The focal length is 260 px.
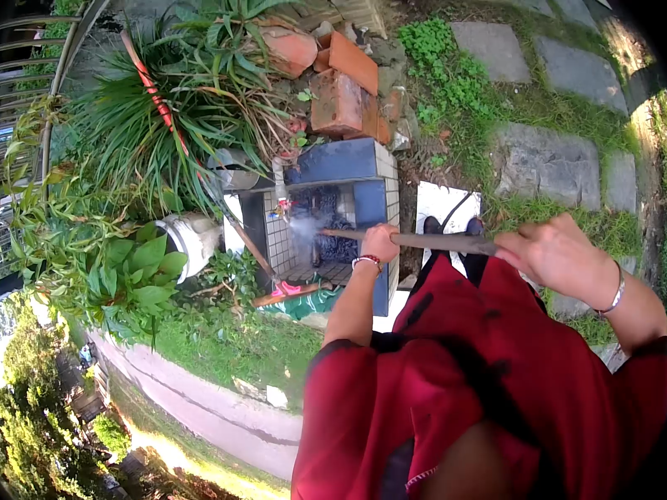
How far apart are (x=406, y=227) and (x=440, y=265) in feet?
2.322

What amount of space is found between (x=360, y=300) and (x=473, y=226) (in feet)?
3.618

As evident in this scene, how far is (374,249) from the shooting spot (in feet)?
1.733

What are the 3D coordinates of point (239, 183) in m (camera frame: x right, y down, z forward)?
(-0.297, -0.214, 0.756)

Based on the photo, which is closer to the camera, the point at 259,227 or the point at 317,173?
the point at 317,173

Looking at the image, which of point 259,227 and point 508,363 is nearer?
point 508,363

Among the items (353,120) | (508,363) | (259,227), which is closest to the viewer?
(508,363)

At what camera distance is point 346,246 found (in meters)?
1.294

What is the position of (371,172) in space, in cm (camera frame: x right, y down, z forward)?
(10.8, -22.2, 70.3)

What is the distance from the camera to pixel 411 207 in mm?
1283

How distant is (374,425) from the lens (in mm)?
184

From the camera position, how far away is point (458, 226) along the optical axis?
4.126ft

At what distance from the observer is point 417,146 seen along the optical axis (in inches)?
40.72

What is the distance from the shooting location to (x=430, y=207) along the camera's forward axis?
126.2cm

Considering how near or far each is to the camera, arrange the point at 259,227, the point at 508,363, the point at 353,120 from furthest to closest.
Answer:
the point at 259,227 → the point at 353,120 → the point at 508,363

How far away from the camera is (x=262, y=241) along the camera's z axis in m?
1.111

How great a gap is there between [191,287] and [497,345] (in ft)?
3.966

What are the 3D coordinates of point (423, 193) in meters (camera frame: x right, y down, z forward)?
(0.474, -0.293, 1.270)

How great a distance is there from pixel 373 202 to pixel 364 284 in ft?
1.522

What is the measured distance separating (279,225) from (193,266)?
451 millimetres

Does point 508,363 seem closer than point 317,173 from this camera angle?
Yes

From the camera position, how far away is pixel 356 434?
0.183 metres

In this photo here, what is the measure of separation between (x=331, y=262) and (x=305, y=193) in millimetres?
368
